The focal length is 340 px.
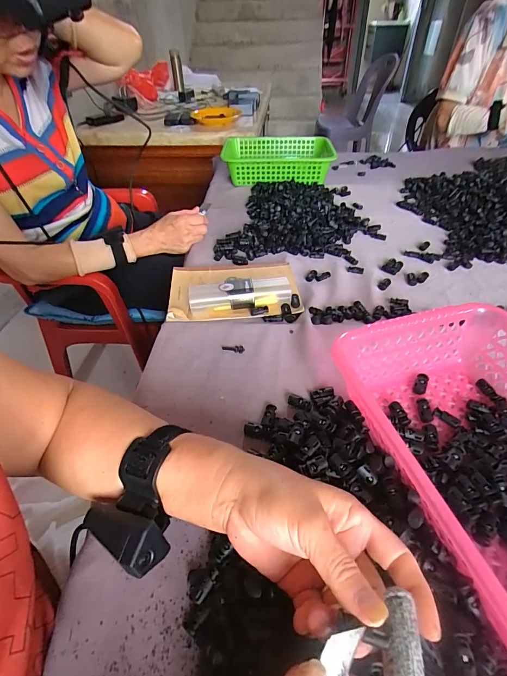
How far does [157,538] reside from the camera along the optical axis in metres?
0.24

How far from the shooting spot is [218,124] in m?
1.52

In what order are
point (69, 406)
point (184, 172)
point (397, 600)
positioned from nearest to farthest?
point (397, 600), point (69, 406), point (184, 172)

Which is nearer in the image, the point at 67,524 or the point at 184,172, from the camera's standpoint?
the point at 67,524

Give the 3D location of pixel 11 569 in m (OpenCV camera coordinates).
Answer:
(-0.134, 0.128, 0.189)

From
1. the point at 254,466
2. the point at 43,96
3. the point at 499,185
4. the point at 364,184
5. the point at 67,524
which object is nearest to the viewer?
the point at 254,466

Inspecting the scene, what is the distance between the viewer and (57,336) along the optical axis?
81.2 cm

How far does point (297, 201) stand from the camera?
2.433 feet

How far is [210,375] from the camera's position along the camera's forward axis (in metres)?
0.43

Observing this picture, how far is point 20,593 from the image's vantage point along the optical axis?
191 millimetres

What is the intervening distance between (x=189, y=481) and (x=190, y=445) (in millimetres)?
27

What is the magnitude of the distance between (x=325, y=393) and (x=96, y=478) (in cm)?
24.5

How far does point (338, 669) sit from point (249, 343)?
336 millimetres

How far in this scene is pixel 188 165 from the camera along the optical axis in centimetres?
152.6

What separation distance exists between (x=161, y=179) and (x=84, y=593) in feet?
5.56

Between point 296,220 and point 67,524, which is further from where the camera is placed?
point 296,220

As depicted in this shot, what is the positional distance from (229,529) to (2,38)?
0.69 m

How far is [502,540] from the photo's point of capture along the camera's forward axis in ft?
0.94

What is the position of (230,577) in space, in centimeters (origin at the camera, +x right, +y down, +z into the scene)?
(-1.7, 18.0, 25.8)

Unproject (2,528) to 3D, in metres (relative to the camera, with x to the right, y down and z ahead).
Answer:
(-0.141, 0.107, 0.193)

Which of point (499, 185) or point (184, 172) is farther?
point (184, 172)

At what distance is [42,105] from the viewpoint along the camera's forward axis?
2.160 feet

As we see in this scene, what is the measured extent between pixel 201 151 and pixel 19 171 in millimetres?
1035
